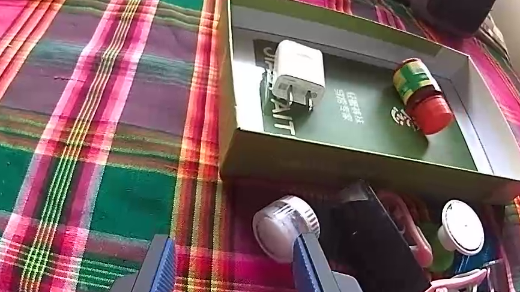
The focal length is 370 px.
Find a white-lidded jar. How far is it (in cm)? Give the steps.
Position in the image: (283, 228)
Endpoints: (262, 248), (308, 204)
Span in the image = √((308 − 262)² + (248 − 204)²) = 64 px
True span ≈ 2.9 cm
Distance = focal length × true span / span in the image = 370 × 2.9 / 64 = 16.8 cm
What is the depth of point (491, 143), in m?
0.26
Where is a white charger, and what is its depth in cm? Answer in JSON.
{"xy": [298, 72], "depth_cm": 22.9}
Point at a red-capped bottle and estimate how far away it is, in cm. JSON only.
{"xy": [421, 96], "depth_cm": 25.1}
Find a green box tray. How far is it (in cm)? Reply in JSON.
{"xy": [358, 171], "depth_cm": 18.8}
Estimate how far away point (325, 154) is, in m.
0.18
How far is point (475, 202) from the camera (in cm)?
22.7
